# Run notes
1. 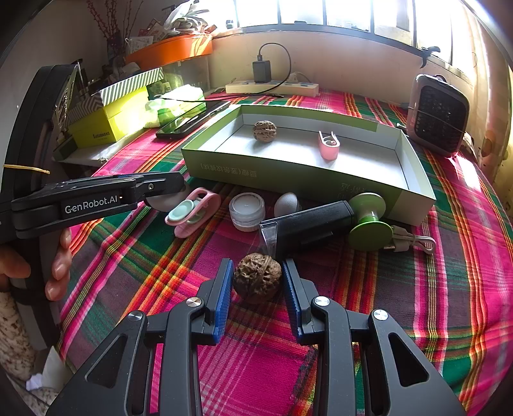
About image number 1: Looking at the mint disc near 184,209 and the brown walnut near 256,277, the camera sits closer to the brown walnut.
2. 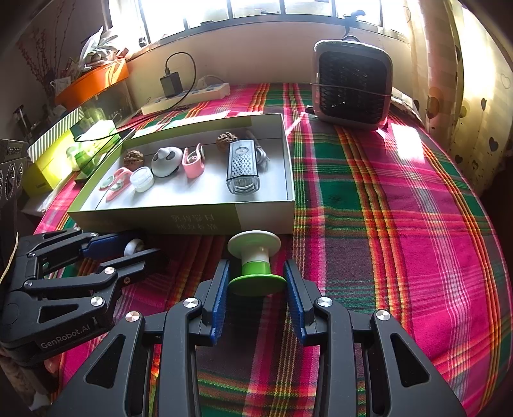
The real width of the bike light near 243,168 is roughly 1 inch.
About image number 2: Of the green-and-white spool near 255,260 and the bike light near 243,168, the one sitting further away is the bike light.
